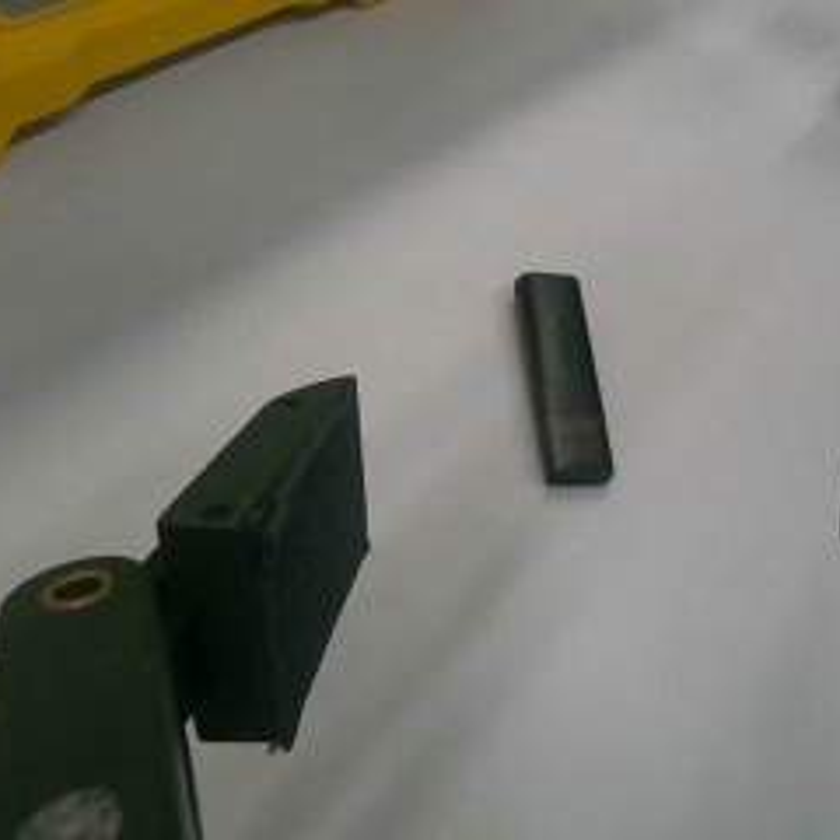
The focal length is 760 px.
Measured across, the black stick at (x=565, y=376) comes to 1.8 centimeters.
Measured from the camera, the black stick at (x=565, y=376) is 19.0 centimeters away.
